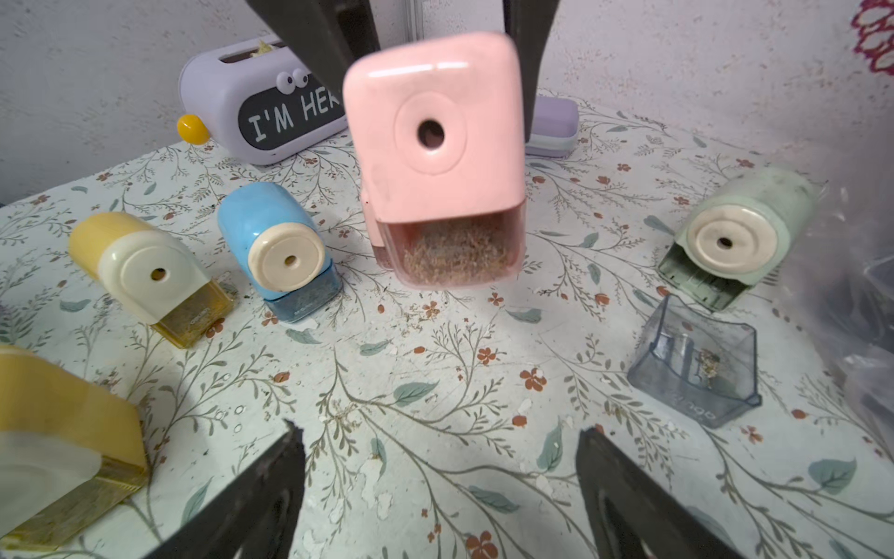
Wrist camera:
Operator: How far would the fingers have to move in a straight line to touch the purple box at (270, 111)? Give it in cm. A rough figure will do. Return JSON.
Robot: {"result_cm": 41}
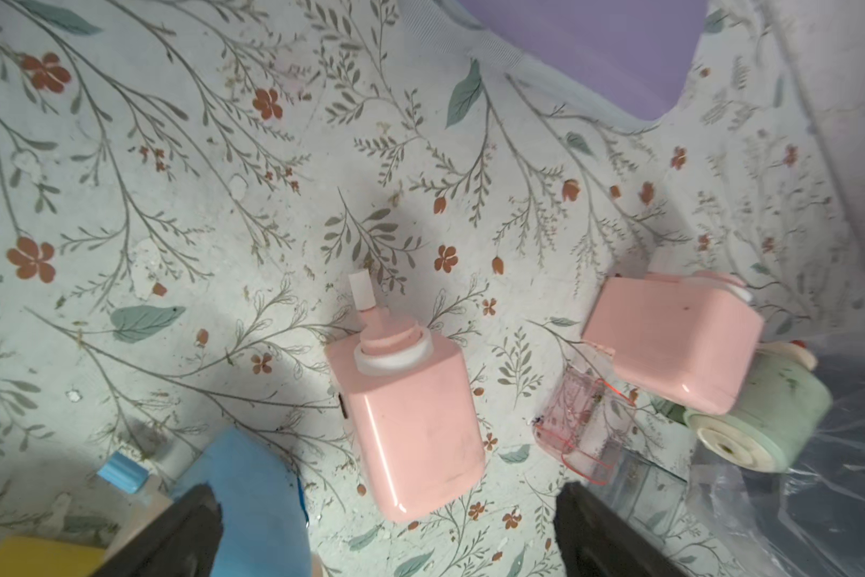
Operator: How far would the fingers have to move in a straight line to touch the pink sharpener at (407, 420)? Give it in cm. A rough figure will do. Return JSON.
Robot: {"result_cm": 5}
